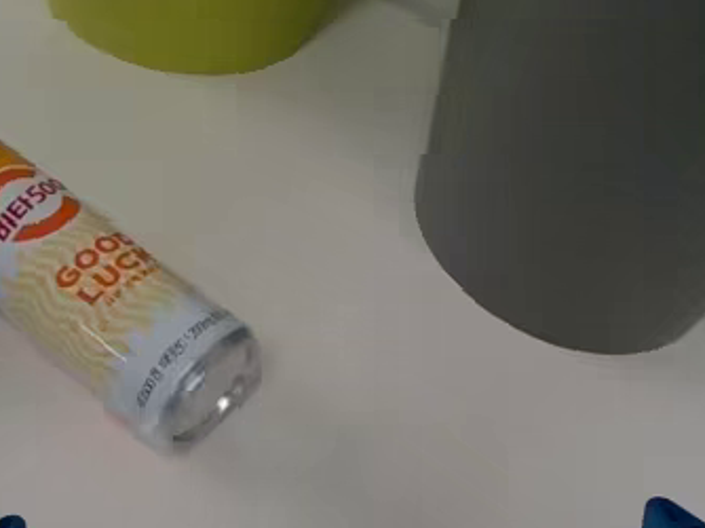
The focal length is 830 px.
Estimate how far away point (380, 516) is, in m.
0.300
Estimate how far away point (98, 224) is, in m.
0.291
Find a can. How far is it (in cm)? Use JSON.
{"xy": [155, 353], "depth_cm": 26.4}
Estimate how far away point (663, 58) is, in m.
0.250
